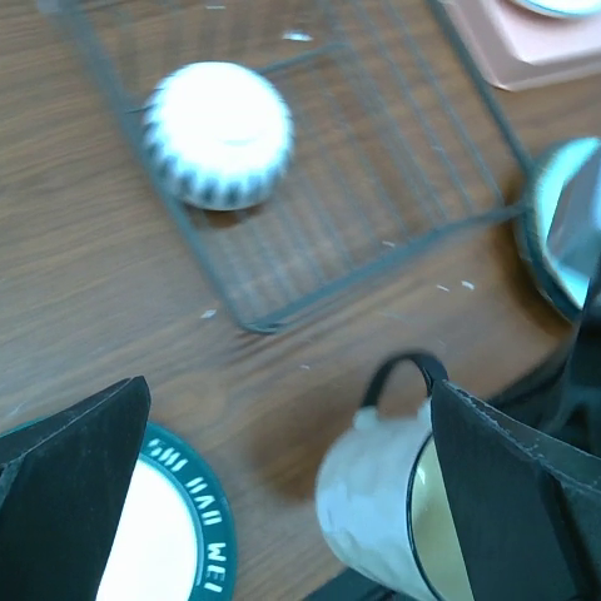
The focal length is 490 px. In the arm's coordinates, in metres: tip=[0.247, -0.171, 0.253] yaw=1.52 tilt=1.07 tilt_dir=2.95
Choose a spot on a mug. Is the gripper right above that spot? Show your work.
Mug: pixel (383, 510)
Spot straight below the gripper: (219, 400)
Gap right in the picture ≈ 0.060 m
Gap up in the picture ≈ -0.052 m
Picture right, in the arm's axes = (cos(yaw), sin(yaw)) = (cos(1.52), sin(1.52)) = (0.051, 0.999)
Picture up, in the arm's axes = (-sin(yaw), cos(yaw)) = (-0.999, 0.051)
Move = gap right × picture right + gap up × picture up = 0.060 × (0.051, 0.999) + (-0.052) × (-0.999, 0.051) = (0.055, 0.057) m
Target = tip + move = (0.247, -0.171) + (0.055, 0.057) = (0.302, -0.114) m
Distance to move = √(0.055² + 0.057²) = 0.079 m
Lined up (within 0.02 m)? 0.079 ≥ 0.02, so no
